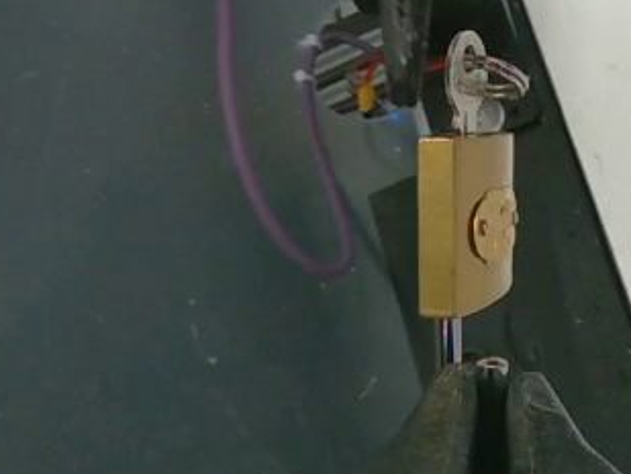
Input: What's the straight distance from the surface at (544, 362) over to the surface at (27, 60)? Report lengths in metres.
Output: 0.487 metres
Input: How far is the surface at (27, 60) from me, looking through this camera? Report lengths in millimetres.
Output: 762 millimetres
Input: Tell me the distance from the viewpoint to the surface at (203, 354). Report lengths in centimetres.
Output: 61.5 centimetres
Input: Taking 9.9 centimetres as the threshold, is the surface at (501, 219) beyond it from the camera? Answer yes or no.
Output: yes
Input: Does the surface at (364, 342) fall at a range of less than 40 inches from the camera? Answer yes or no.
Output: yes
